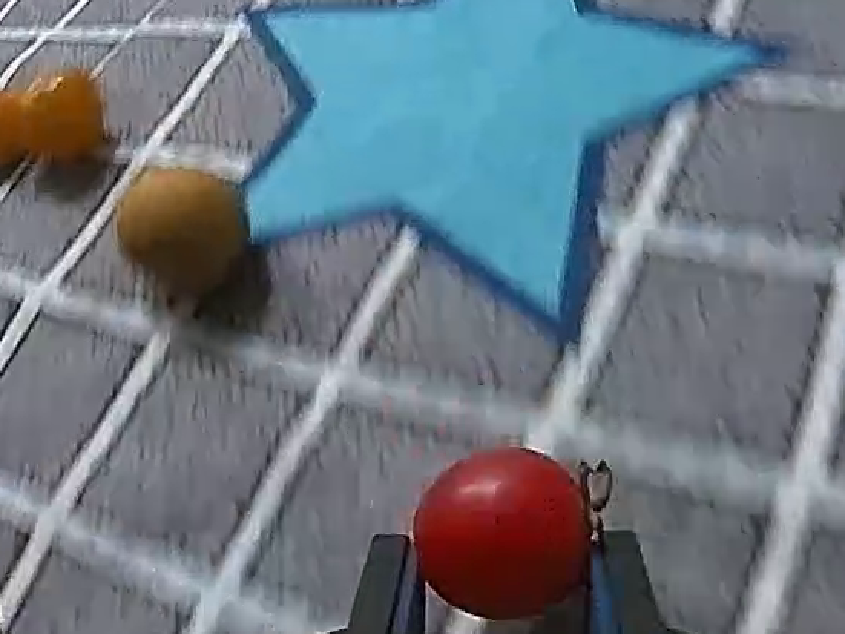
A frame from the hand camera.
**Question:** Would you say the red tomato @ (499, 530) is narrower than 1 cm? Return a boolean.
**Answer:** False

**Question:** The red tomato @ (499, 530) stays put while the blue star @ (463, 114) is moved to it. Is that move closer to the camera or farther from the camera?
**Answer:** closer

**Question:** quick one: in the image, would the blue star @ (463, 114) go down or up to get to the red tomato @ (499, 530)?
**Answer:** down

